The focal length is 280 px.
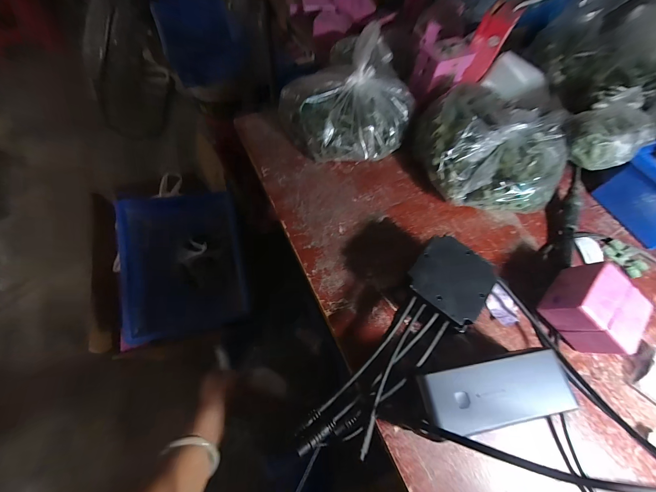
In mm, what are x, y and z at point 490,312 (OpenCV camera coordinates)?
(180, 74, 308)

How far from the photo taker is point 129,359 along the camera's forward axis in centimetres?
84.6

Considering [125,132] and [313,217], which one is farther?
[125,132]

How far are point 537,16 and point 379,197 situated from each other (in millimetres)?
543

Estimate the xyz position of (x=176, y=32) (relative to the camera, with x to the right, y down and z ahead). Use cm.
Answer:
(-57.1, -80.8, 105.6)

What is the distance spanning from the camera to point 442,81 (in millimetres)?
425

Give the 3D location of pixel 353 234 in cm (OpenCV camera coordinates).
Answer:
(3.0, -1.3, 33.8)

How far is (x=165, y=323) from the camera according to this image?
65.9 centimetres

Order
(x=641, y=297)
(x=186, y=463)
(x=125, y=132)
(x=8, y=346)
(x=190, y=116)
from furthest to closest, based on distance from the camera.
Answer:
(x=190, y=116), (x=125, y=132), (x=8, y=346), (x=186, y=463), (x=641, y=297)

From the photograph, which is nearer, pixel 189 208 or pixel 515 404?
pixel 515 404

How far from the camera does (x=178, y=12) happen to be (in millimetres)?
1029

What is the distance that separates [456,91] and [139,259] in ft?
2.303

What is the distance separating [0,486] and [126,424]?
0.315 meters

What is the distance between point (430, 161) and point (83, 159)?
1.711 meters

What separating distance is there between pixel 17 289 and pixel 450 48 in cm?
149.5

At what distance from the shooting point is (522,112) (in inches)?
14.20

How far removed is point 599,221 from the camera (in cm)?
38.1

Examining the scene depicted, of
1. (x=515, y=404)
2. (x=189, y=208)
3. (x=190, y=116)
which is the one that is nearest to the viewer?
(x=515, y=404)

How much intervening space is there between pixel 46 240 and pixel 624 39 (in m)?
1.664

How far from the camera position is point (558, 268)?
336 millimetres

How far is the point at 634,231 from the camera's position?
0.368 metres

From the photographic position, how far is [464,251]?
0.930 ft
